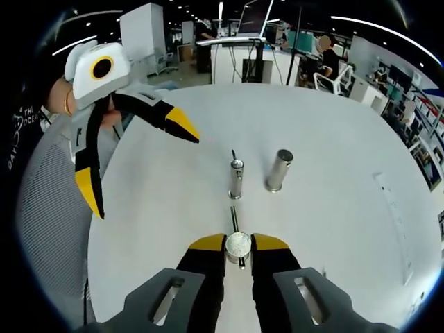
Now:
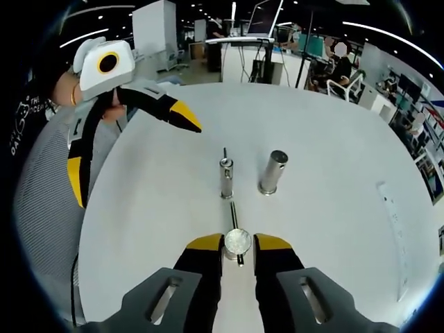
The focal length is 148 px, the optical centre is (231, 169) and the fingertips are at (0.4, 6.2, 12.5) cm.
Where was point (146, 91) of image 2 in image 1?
[141, 96]
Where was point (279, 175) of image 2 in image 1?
[285, 173]
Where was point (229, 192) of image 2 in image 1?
[238, 192]
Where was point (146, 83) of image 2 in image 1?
[141, 88]
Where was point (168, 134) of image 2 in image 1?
[168, 139]
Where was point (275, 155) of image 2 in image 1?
[282, 154]
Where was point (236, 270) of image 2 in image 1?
[239, 272]
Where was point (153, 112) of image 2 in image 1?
[149, 119]
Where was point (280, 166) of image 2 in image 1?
[287, 164]
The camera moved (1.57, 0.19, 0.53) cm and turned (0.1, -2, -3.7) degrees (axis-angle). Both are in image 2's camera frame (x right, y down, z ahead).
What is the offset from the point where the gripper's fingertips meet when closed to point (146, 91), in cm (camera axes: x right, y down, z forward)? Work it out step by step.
Match in image 1: (141, 96)
Lens distortion: too large to triangulate
Depth by eye: about 14.6 cm
Right of the camera: about -10.9 cm
Down from the camera: about -10.0 cm
From the fingertips = (right, down, depth) - fingertips = (-10.9, -10.0, 14.6) - (0.4, 6.2, 12.5) = (-11.3, -16.2, 2.1) cm
Between the fingers? no
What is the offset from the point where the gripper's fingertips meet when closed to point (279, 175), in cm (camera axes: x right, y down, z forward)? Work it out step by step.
Match in image 1: (285, 173)
Lens distortion: small
Corrected for the turn = (285, 173) rotated by (-0.1, 2, 3.7) degrees = (291, 177)
Disparity in x = 291 - 279 = 12 px
Pixels from centre = 291 - 231 = 60 px
Depth = (focal length * move right - pixels from centre * move ahead) / disparity = (148 * 1.57 - 60 * 0.53) / 12 = (232.36 - 31.8) / 12 = 200.56 / 12 = 16.7 cm
Right of the camera: about 5.7 cm
Down from the camera: about 0.8 cm
From the fingertips = (right, down, depth) - fingertips = (5.7, 0.8, 16.7) - (0.4, 6.2, 12.5) = (5.3, -5.4, 4.2) cm
Between the fingers? no
